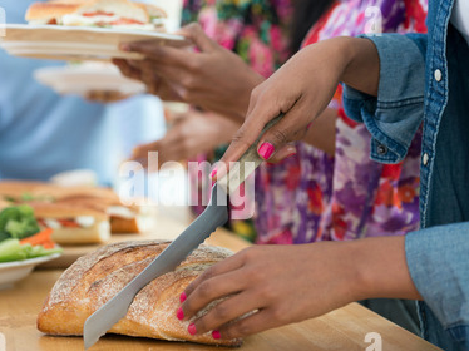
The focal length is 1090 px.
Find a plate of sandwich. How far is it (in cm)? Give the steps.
Position in the image: (89, 80)
Edges: (34, 74), (146, 88)
Size in pixels = sqrt((146 - 34)^2 + (88 - 74)^2) = 113 px
Actual size: about 19.1 cm
Depth = focal length * actual size / size in pixels = 1090 * 19.1 / 113 = 184.2 cm
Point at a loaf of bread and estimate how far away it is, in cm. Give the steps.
Position in the image: (113, 278)
Edges: (45, 301), (231, 253)
Size in pixels = sqrt((231 - 45)^2 + (301 - 253)^2) = 192 px
Actual size: about 19.0 cm
Depth = focal length * actual size / size in pixels = 1090 * 19.0 / 192 = 107.9 cm
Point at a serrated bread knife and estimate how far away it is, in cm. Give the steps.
Position in the image: (177, 246)
Edges: (84, 346), (280, 115)
Size in pixels = sqrt((280 - 84)^2 + (346 - 115)^2) = 303 px
Actual size: about 28.9 cm
Depth = focal length * actual size / size in pixels = 1090 * 28.9 / 303 = 104.0 cm
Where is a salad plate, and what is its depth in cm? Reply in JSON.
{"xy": [69, 41], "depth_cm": 135.5}
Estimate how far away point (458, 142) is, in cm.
117.3
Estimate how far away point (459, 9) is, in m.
1.10
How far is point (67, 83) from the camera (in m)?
1.83
